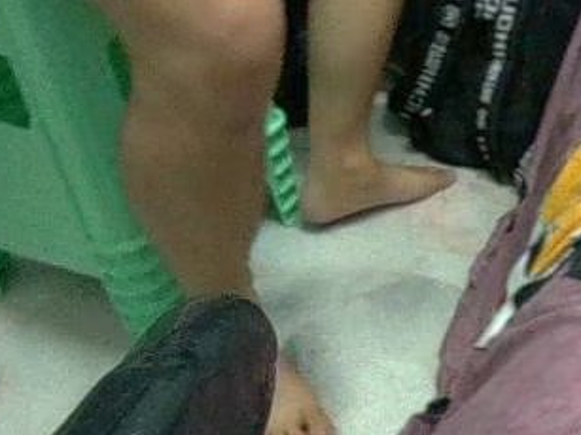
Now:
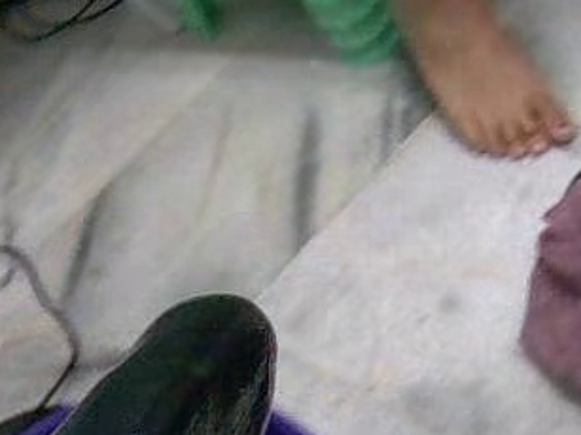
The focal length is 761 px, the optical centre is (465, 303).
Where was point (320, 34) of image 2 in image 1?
[115, 316]
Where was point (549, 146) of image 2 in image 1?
out of view
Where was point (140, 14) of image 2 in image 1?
out of view
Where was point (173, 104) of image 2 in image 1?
out of view
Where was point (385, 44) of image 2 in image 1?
hidden
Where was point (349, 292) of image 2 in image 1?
out of view
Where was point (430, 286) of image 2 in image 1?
out of view
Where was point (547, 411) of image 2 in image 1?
out of view
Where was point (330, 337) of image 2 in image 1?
out of view
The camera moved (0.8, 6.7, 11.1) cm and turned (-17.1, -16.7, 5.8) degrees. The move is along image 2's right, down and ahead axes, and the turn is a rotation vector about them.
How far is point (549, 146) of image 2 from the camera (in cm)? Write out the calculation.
Same point in image 1: out of view, so can't triangulate
Depth ≈ 73.7 cm
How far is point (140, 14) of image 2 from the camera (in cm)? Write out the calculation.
Same point in image 1: out of view, so can't triangulate
Depth ≈ 110.4 cm
